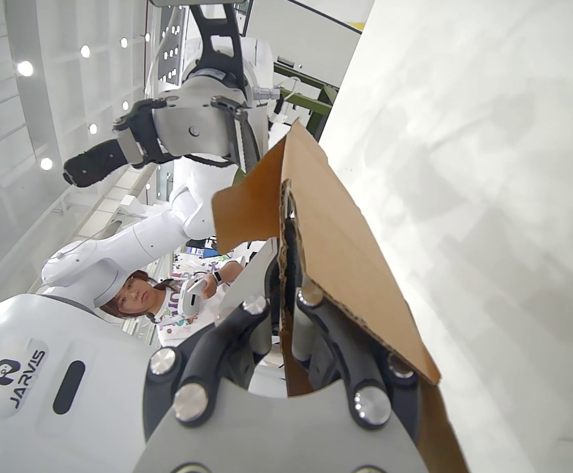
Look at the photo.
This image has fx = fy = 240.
Prompt: depth check: the point at (432, 57) vs the point at (65, 121), which is farther
Response: The point at (65, 121)

Prompt: Camera-wise, the point at (358, 322) or the point at (231, 272), which is closer?
Response: The point at (358, 322)

Prompt: How far is the point at (65, 121) to the point at (358, 322)? Roughly is fine. Spell it out.
Response: Six hundred twenty-seven centimetres

Prompt: Give me the depth of the point at (48, 235). Roughly is fine. Spell it out.
Response: Four hundred twenty-three centimetres

Prompt: What's the length of the vector from the point at (350, 304) to the point at (373, 22)? Roughly is fine. Spell it out.
Response: Fifty-eight centimetres

Prompt: Need depth of the point at (350, 304) from the camera. Roughly is fine. Spell it out.
Response: Eight centimetres

